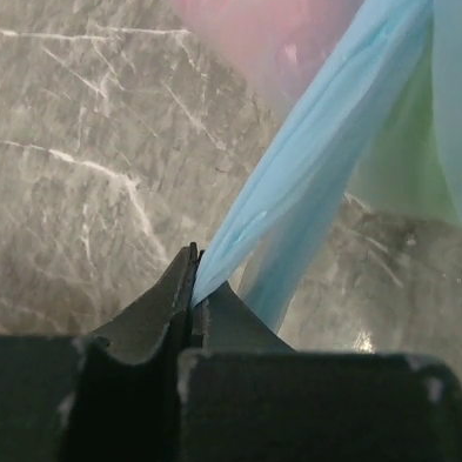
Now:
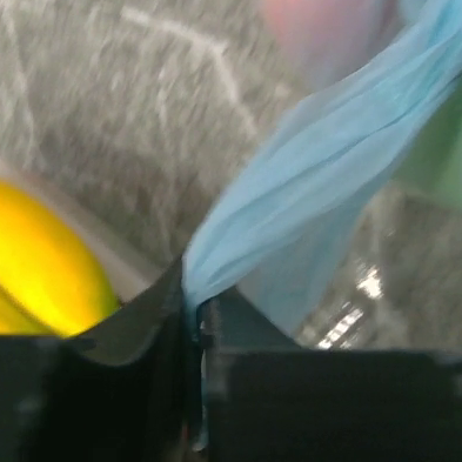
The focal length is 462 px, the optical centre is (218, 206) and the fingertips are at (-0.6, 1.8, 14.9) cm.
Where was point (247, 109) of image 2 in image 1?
[159, 240]
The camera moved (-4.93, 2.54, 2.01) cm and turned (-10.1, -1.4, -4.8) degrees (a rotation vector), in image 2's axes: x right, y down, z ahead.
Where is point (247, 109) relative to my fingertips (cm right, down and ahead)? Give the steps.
Same point in image 1: (159, 240)
Lens distortion: small
With the camera's turn undone = (159, 240) rotated by (10.1, 1.4, 4.8) degrees = (171, 154)
Shift in x = 171 − 247 = -76 px
Pixels from centre = 171 − 218 = -47 px
Depth = (focal length × move right − pixels from centre × move ahead) / shift = (462 × (-4.93) − (-47) × 2.01) / (-76) = (-2277.66 − (-94.47)) / (-76) = -2183.19 / (-76) = 28.7 cm
Right of the camera = (x − centre x) × depth / focal length = (247 − 218) × 28.7 / 462 = 1.8 cm
Down from the camera = (y − centre y) × depth / focal length = (109 − 206) × 28.7 / 462 = -6.0 cm
Offset = (right, down, depth) − fingertips = (1.8, -6.0, 28.7) − (-0.6, 1.8, 14.9) = (2.4, -7.8, 13.8) cm
Would the fingertips close on that exact spot? no
